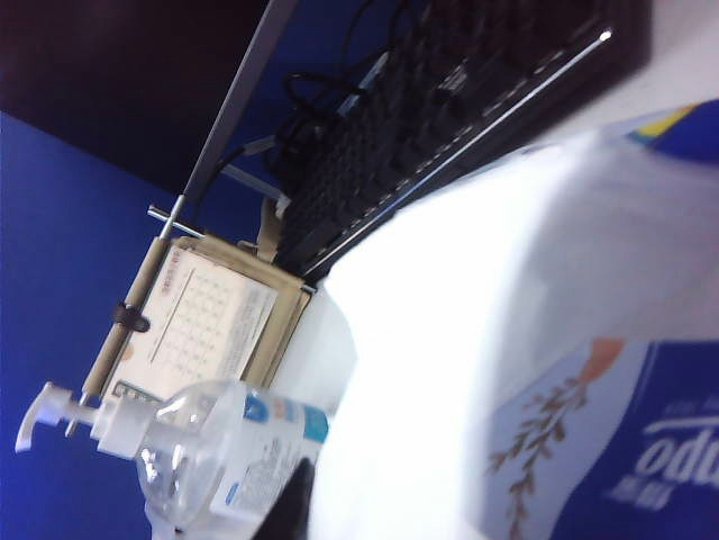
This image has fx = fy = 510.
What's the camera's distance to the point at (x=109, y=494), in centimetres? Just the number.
62.2
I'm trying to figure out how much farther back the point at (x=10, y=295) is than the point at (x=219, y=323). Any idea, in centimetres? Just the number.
14.9
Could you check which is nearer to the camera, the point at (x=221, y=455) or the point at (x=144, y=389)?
point at (x=221, y=455)
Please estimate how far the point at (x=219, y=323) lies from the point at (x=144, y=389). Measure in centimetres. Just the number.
9.4
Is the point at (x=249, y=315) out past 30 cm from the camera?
Yes.
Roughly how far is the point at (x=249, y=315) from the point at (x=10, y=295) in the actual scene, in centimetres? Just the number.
36.1
